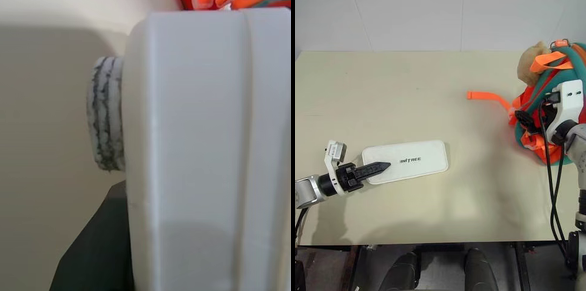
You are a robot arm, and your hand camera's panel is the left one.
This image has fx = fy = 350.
The estimated distance from the white box @ (223, 171) to pixel (184, 87) is 15 millimetres.
The distance from pixel (280, 112) to pixel (107, 93) is 31 millimetres.
Looking through the camera, pixel (261, 122) is about 57 millimetres away.
From the lens, the white box @ (223, 171) is about 57 millimetres away.
